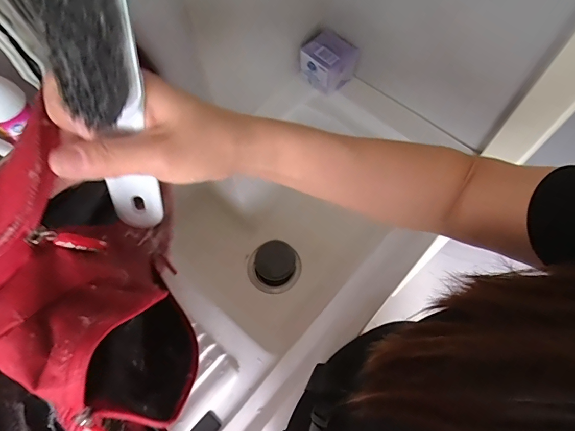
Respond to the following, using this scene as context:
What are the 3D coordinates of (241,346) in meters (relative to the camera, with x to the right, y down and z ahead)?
(-0.067, 0.190, 0.560)

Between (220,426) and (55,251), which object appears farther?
(220,426)

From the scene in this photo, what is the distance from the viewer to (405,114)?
69.8cm

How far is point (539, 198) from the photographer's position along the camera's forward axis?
28.1cm

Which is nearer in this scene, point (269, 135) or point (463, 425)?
point (463, 425)

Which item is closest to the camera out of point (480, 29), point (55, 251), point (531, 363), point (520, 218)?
point (531, 363)

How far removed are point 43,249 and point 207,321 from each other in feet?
1.200

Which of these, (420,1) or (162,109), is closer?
(162,109)

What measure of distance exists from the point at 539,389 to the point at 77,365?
22.3 cm

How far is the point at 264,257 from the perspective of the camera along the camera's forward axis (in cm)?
80.7

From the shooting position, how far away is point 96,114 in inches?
7.77

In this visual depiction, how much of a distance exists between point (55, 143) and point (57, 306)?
0.095 meters

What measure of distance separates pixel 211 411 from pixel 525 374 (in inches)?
17.75

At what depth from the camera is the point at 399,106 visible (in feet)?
2.282

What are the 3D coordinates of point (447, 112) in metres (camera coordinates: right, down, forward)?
(0.267, -0.173, 0.649)

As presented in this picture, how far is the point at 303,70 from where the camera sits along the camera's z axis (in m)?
0.698

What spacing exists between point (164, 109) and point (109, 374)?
179mm

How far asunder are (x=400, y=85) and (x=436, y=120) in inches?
3.46

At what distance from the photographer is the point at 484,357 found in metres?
0.199

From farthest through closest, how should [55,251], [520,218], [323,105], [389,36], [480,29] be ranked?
[323,105] > [389,36] > [480,29] > [520,218] > [55,251]

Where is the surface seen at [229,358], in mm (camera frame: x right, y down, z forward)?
(-83, 204, 554)

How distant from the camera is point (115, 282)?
9.95 inches

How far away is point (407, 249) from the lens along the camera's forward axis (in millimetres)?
508
